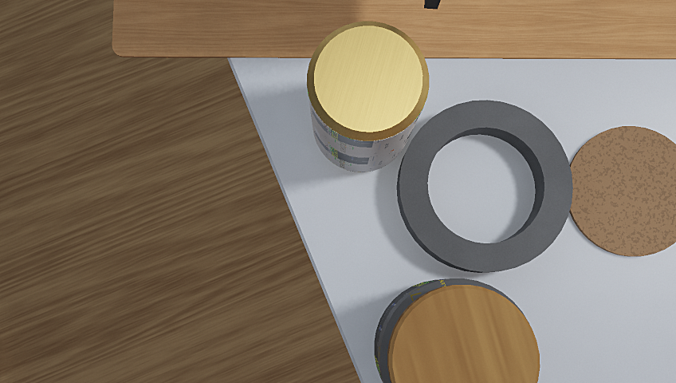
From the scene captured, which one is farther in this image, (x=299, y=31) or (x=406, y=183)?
(x=299, y=31)

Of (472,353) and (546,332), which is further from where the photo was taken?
(546,332)

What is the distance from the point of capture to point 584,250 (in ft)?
1.728

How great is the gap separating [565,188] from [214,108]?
3.226 feet

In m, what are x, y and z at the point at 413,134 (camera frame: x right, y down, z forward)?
(0.052, -0.039, 0.536)

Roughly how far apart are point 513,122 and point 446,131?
45 mm

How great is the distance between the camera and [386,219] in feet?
1.735

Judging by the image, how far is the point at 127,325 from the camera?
1359mm

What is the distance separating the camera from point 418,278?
524 mm

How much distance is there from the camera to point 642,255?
52.2 centimetres

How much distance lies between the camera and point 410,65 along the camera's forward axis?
417mm

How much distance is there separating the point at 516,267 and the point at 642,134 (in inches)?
4.97

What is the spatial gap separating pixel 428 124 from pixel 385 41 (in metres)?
0.107

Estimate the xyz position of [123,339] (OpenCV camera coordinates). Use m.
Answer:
(-0.371, 0.257, 1.356)

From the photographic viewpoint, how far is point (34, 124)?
140.1 cm

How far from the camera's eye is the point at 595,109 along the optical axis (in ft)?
1.767

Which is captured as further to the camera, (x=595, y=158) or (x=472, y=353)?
(x=595, y=158)
